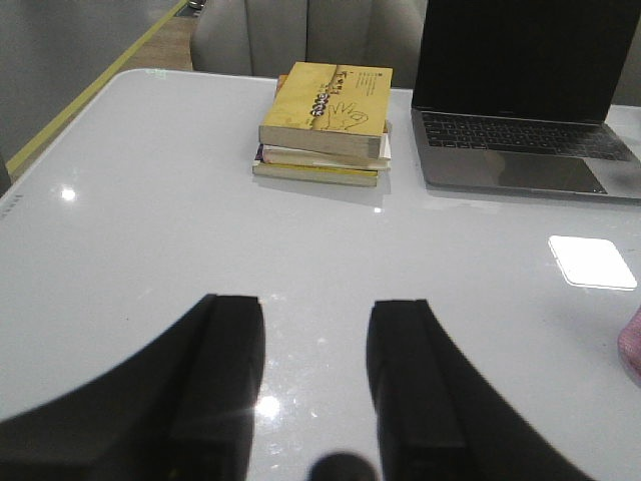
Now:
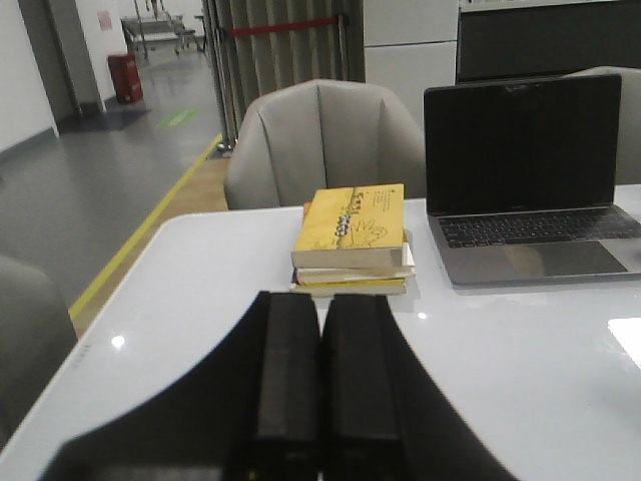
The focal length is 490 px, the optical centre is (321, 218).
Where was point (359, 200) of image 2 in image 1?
[341, 80]
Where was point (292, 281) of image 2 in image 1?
[257, 157]
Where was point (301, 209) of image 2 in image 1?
[276, 81]
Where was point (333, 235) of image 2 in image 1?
[307, 114]
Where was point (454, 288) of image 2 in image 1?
[426, 187]
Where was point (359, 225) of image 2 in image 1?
[337, 107]
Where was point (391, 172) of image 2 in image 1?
[379, 55]
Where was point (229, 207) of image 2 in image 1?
[194, 68]
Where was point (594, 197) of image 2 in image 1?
[587, 113]
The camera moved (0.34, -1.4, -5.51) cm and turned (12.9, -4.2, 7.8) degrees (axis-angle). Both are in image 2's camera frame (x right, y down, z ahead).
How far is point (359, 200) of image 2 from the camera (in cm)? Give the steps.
In image 1: (341, 80)
Lens distortion: small
Without the rotation = (341, 80) rotated by (-12.9, 4.2, -7.8) degrees = (365, 189)
Disparity in y = 189 - 200 = -11 px
Pixels from centre = 189 - 218 = -29 px
Depth = (focal length * move down - pixels from centre * move ahead) / disparity = (490 * (-1.4) - (-29) * (-5.51)) / (-11) = (-686 - 159.79) / (-11) = -845.79 / (-11) = 76.9 cm
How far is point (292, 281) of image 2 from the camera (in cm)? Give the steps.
In image 1: (257, 157)
Lens distortion: small
Without the rotation = (257, 157) rotated by (-12.9, 4.2, -7.8) degrees = (293, 274)
Disparity in y = 274 - 281 = -7 px, too small to triangulate
Depth: about 66.6 cm
